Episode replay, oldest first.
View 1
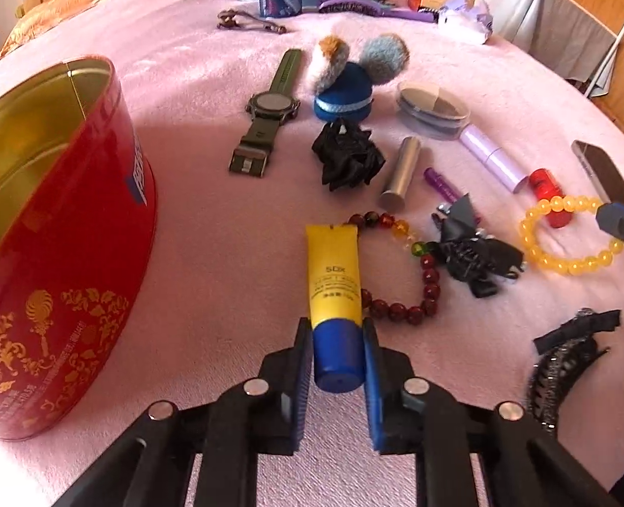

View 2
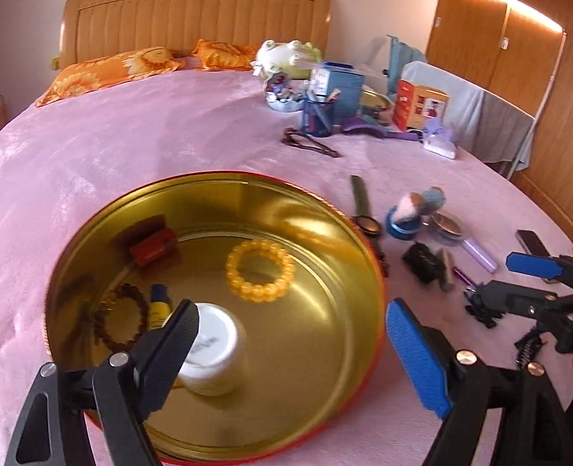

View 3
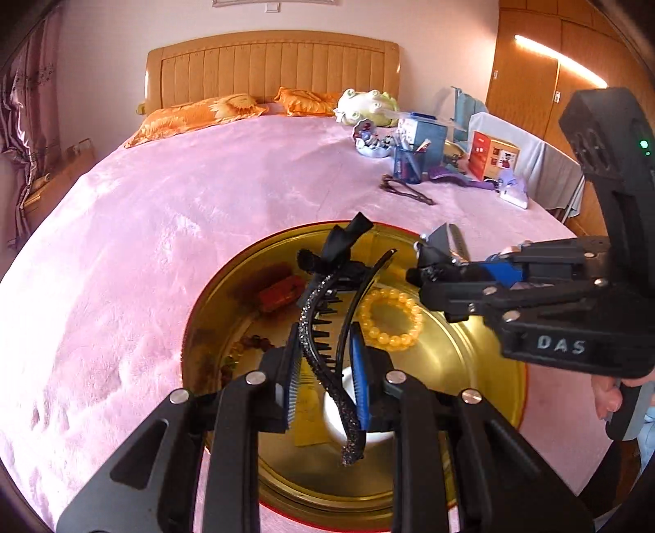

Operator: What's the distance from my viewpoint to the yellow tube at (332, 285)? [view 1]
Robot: about 129 mm
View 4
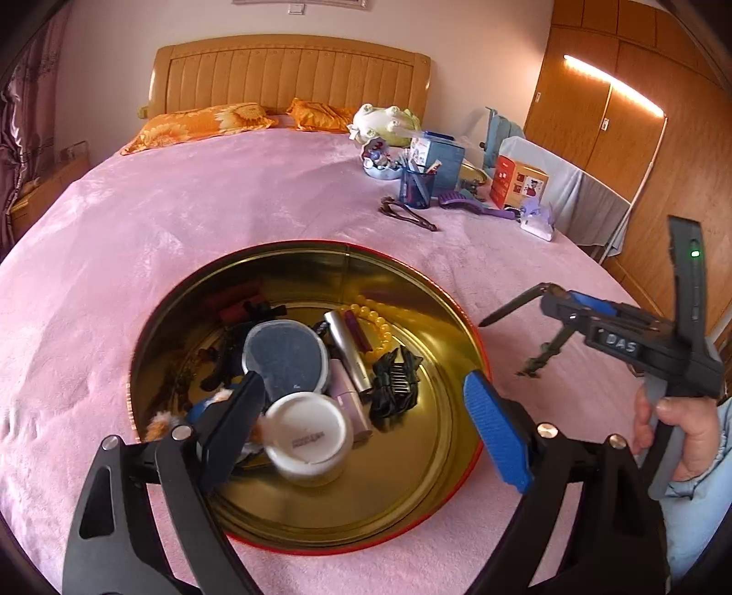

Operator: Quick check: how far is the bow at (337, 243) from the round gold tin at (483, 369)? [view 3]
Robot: about 205 mm
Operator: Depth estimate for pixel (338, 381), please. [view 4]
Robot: about 231 mm
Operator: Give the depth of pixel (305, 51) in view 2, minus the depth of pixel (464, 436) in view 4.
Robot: 882 mm
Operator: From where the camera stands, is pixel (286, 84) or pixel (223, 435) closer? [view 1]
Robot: pixel (223, 435)
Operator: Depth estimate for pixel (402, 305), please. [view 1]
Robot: about 154 mm
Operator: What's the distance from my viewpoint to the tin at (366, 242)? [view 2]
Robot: about 222 mm
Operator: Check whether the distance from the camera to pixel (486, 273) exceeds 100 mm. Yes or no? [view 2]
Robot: yes
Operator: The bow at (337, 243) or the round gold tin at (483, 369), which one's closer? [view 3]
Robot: the bow
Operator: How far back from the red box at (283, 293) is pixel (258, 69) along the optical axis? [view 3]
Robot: about 935 mm
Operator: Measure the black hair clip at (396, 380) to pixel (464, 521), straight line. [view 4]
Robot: about 140 mm
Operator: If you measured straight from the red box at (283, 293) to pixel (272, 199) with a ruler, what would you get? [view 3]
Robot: about 244 mm
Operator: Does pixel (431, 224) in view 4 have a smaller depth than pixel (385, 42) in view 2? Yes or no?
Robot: yes
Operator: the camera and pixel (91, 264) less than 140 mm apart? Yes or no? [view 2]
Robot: no
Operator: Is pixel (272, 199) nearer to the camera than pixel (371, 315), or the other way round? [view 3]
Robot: pixel (371, 315)
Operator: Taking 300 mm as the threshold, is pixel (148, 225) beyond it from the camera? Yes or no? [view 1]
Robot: no
